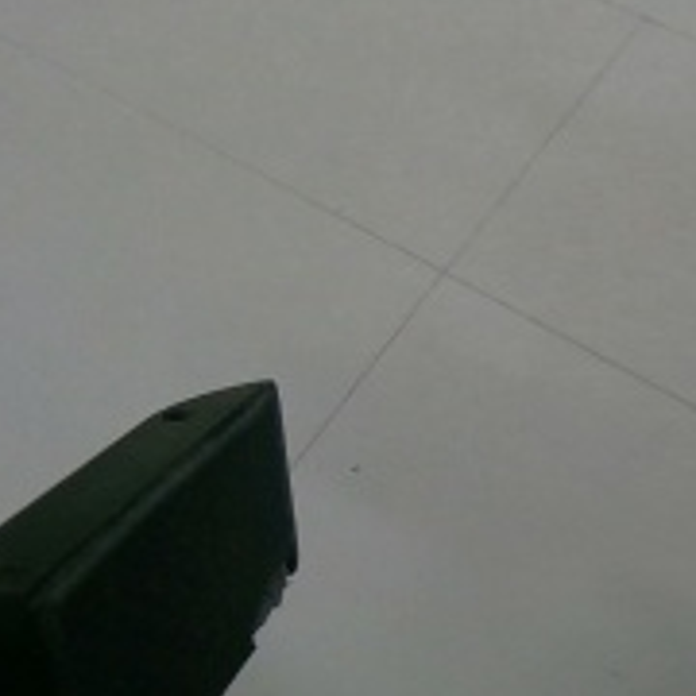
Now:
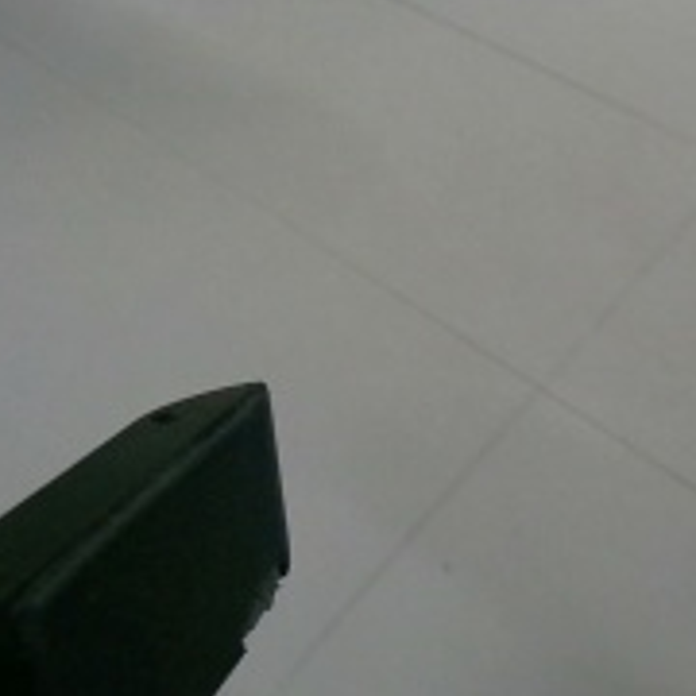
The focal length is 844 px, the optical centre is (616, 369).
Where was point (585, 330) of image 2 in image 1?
[488, 206]
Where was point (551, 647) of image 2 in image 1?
[472, 540]
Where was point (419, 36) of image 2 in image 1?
out of view
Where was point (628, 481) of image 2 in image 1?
[544, 362]
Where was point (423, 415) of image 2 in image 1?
[317, 310]
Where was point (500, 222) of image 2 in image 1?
[387, 96]
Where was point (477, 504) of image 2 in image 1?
[383, 399]
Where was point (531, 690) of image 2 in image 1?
[455, 585]
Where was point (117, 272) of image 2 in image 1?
out of view
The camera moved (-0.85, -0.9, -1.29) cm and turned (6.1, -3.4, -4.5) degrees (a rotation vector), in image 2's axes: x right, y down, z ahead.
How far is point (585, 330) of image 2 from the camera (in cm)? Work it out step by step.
Same point in image 1: (488, 206)
Lens distortion: small
Without the rotation = (488, 206) rotated by (-6.1, 3.4, 4.5) degrees = (550, 291)
Disparity in y = 291 − 330 = -39 px
Pixels from centre = 291 − 369 = -78 px
Depth = (focal length × move down − pixels from centre × move ahead) / disparity = (844 × (-0.9) − (-78) × (-1.29)) / (-39) = (-759.6 − 100.62) / (-39) = -860.22 / (-39) = 22.1 cm
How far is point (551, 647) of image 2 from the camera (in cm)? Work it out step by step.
Same point in image 1: (472, 540)
Lens distortion: small
Without the rotation = (472, 540) rotated by (-6.1, 3.4, 4.5) degrees = (503, 624)
Disparity in x = 503 − 551 = -48 px
Pixels from centre = 503 − 616 = -113 px
Depth = (focal length × move right − pixels from centre × move ahead) / disparity = (844 × (-0.85) − (-113) × (-1.29)) / (-48) = (-717.4 − 145.77) / (-48) = -863.17 / (-48) = 18.0 cm
